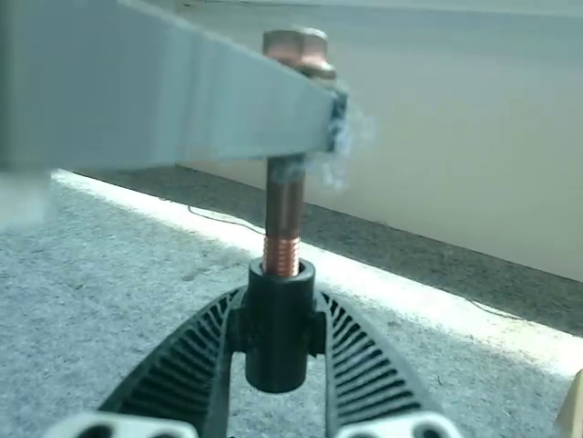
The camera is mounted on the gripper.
Which of point <518, 151> and the black sleeve at <278, 323> is at the front, depth-wise?
The black sleeve at <278, 323>.
From the camera's point of view, is point <397, 325> or point <273, 43> farther away?
Point <397, 325>.
Can you measure point <518, 151> to the black sleeve at <278, 323>, in inches?
15.4 in.
Which has more distance from the camera: point <535, 395> or point <58, 259>?
Point <58, 259>.
Which is closer to where the photo was taken from, point <485, 273> or point <112, 327>?
Point <112, 327>.
How far from point <58, 259> is point <397, 325>, in inches?
13.0 in.
